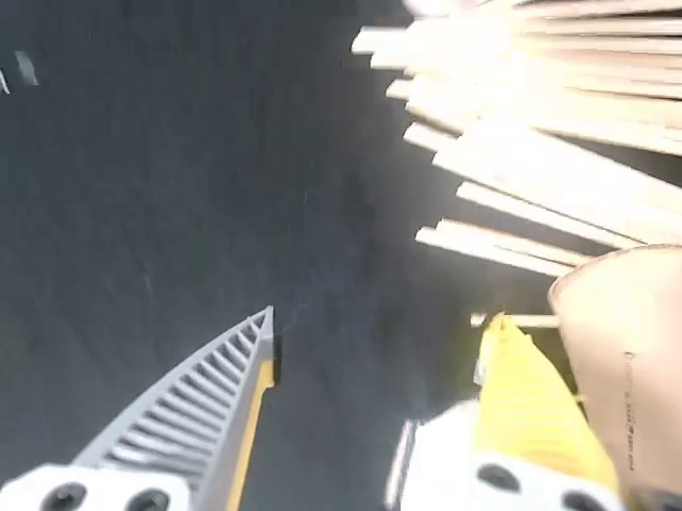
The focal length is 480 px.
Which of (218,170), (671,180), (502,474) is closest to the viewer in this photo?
(502,474)

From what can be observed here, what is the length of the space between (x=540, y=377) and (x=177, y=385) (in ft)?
0.248

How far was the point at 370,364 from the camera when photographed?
0.258m

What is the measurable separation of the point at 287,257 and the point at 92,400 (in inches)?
5.76

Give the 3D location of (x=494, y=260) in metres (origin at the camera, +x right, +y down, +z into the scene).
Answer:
(0.079, 0.005, 0.230)

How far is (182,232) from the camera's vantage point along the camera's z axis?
26.6cm

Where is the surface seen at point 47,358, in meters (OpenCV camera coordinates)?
(-0.166, 0.065, 0.287)

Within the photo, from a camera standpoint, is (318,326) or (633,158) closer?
(633,158)

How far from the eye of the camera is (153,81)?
0.827ft

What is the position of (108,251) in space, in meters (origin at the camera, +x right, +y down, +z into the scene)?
(-0.125, 0.002, 0.276)

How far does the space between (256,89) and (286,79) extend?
0.016 meters

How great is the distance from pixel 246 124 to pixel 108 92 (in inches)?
3.07

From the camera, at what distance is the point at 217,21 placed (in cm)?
24.0

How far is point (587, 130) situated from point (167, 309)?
23.0 cm

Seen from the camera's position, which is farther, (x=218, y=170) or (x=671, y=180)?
(x=218, y=170)

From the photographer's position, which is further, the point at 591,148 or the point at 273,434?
the point at 273,434

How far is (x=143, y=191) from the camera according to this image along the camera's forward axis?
0.871ft

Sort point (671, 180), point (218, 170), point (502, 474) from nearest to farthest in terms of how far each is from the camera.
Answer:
point (502, 474)
point (671, 180)
point (218, 170)

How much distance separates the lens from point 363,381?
26.0cm

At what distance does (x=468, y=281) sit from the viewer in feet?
0.775

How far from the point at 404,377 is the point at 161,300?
14.1 centimetres

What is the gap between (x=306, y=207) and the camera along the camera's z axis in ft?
0.823

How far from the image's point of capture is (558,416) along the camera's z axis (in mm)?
91
